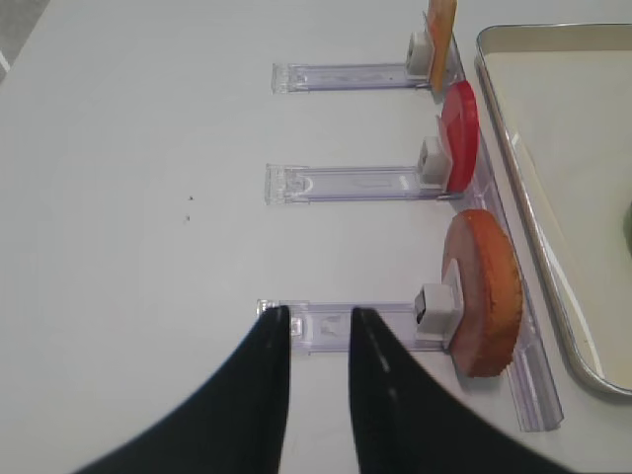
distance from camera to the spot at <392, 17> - 20.2 inches.
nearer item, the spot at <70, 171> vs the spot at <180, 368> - The spot at <180, 368>.
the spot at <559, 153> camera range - 15.2 inches.
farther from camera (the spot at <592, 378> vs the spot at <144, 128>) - The spot at <144, 128>.
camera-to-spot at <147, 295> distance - 13.4 inches.
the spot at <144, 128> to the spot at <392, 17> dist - 11.0 inches.
